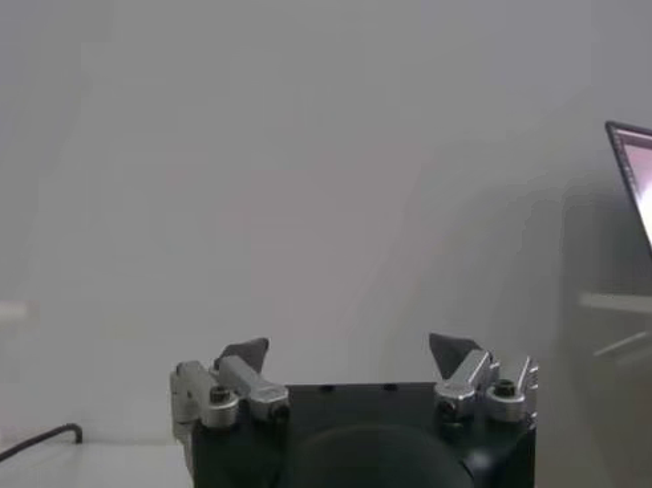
- Find the distance between the spot at pixel (259,73) and the camera. Report lengths in m. Roughly is fine. Digits only.
= 0.58
- how far is the spot at pixel (651,215) from the spot at pixel (213,283) in real life
Report lengths in m. Roughly is fine. Digits only.
= 0.58
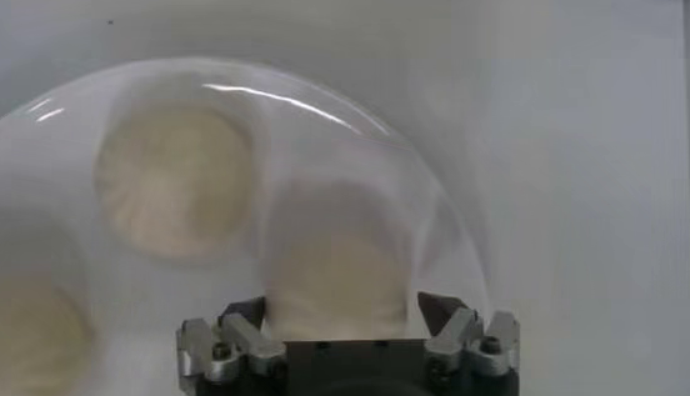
- Find the distance between the bun at pixel (334,272) and the camera. Report lengths in m. Roughly is fine. Digits only.
= 0.26
- how far is the spot at pixel (385,126) from the spot at pixel (530,43) in real life
Report lengths in m. Roughly is fine. Digits only.
= 0.13
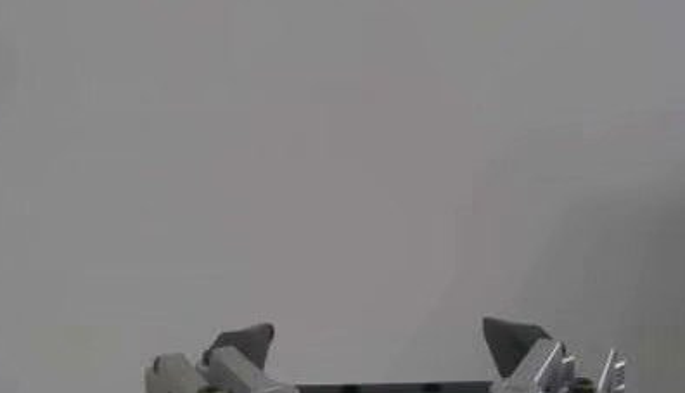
- Find the distance between the spot at pixel (153,21) and the camera. Report lengths in m. Roughly is fine. Digits only.
= 0.53
- how far is the spot at pixel (153,21) from the spot at pixel (332,0) in real life
Report lengths in m. Roughly is fine. Digits only.
= 0.17
